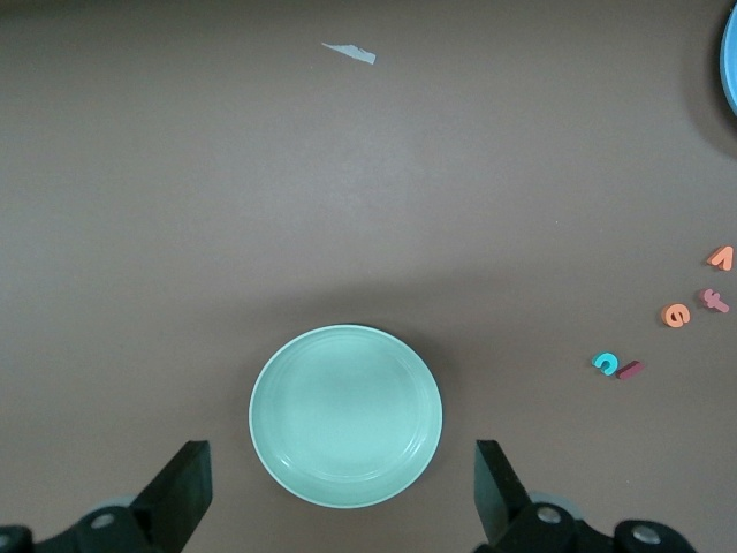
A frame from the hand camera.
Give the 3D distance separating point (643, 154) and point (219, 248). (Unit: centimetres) 44.6
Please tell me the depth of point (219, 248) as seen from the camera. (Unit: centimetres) 45.8
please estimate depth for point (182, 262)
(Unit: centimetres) 45.9
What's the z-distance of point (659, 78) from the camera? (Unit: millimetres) 446
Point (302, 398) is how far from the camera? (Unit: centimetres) 47.4
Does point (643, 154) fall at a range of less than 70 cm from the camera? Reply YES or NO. YES
